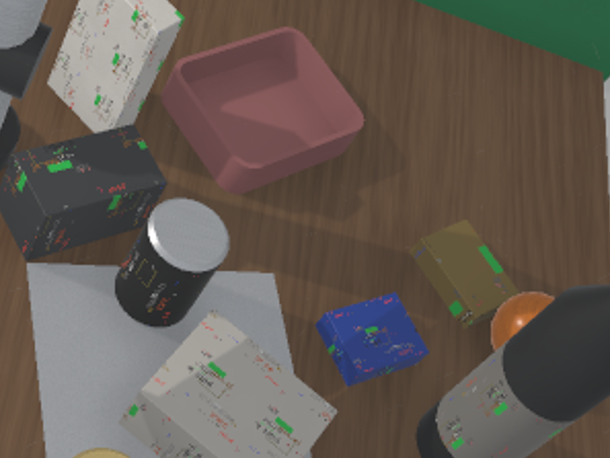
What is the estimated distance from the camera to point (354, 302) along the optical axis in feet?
4.196

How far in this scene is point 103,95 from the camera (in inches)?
48.16

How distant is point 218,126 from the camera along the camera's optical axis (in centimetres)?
132.8

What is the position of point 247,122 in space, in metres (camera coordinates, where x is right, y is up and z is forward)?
(-0.060, 0.111, 1.347)

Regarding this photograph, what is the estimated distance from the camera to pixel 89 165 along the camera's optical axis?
1141 millimetres

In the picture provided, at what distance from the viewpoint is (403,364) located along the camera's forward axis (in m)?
1.245

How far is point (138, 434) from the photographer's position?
1095 millimetres

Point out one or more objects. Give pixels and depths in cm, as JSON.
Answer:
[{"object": "tray", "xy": [261, 109], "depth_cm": 136.5}]

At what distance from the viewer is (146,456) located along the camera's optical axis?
3.593 ft

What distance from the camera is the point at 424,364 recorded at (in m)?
1.273

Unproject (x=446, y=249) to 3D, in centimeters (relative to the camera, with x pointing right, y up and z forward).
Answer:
(14.3, -2.1, 133.0)
